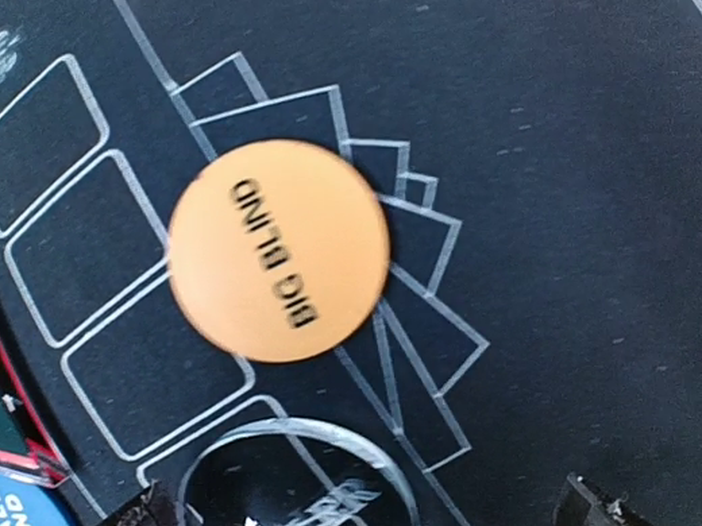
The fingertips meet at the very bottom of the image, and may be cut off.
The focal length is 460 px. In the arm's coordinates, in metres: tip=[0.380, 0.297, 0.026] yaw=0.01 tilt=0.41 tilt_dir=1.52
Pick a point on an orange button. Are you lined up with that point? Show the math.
Orange button: at (280, 235)
Going straight down, the gripper lands at: (369, 497)
Offset right in the picture: about -0.018 m
Offset up in the picture: about 0.063 m
Picture right, in the arm's axes = (cos(yaw), sin(yaw)) = (cos(0.01), sin(0.01)) = (1.000, 0.010)
Picture up, in the arm's axes = (-sin(yaw), cos(yaw)) = (-0.010, 1.000)
Move = offset right * picture right + offset up * picture up = -0.018 * (1.000, 0.010) + 0.063 * (-0.010, 1.000) = (-0.019, 0.063) m
Target = tip + move = (0.380, 0.297) + (-0.019, 0.063) = (0.361, 0.360) m
Distance to move = sqrt((-0.019)^2 + 0.063^2) = 0.066 m
Lined up (within 0.02 m)? 0.066 >= 0.02, so no
